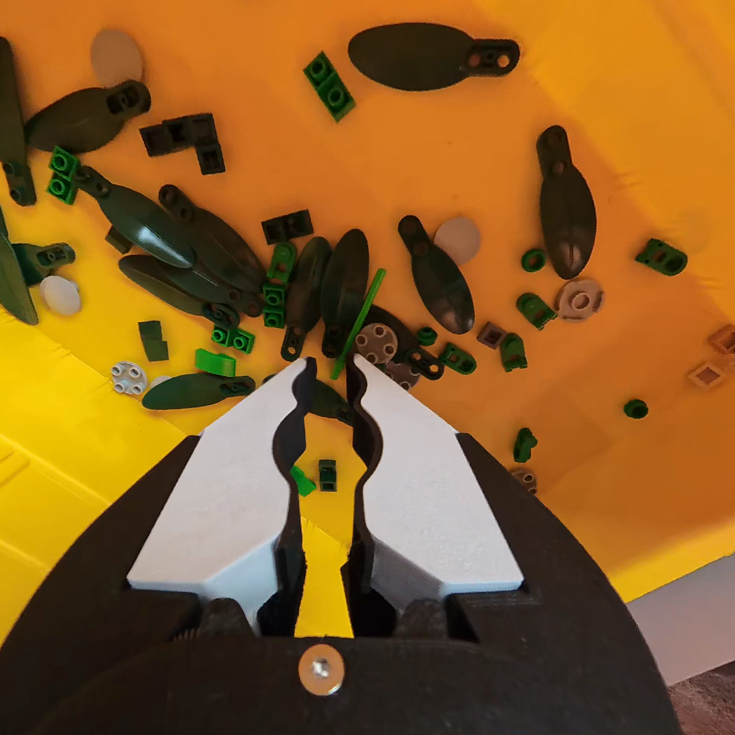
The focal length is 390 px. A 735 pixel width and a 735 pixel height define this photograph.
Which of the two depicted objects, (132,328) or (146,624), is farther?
(132,328)

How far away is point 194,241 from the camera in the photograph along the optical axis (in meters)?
0.137

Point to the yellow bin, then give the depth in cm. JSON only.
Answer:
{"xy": [16, 510], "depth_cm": 11.0}

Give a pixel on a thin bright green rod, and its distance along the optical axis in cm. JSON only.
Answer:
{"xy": [362, 317], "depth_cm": 14.5}

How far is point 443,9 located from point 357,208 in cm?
5.5

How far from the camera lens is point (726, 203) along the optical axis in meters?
0.113

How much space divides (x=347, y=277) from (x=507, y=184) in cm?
5.9

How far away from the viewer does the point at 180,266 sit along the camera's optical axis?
5.39 inches

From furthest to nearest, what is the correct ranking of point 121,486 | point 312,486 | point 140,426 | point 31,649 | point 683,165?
point 312,486, point 140,426, point 121,486, point 683,165, point 31,649

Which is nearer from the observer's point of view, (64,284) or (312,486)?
(64,284)

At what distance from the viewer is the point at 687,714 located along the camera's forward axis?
136.7 cm

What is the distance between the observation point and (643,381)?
16.3 centimetres

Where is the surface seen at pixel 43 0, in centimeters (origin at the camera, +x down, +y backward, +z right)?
(-10.9, -11.7, -9.8)

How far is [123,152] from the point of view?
0.433ft

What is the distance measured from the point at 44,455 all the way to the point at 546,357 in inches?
7.36

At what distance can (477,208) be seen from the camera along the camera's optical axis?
0.140m

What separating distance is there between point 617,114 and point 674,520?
0.126 meters

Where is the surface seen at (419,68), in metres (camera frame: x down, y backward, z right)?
(-0.086, -0.124, 0.014)

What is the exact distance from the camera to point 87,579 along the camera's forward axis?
0.191 ft
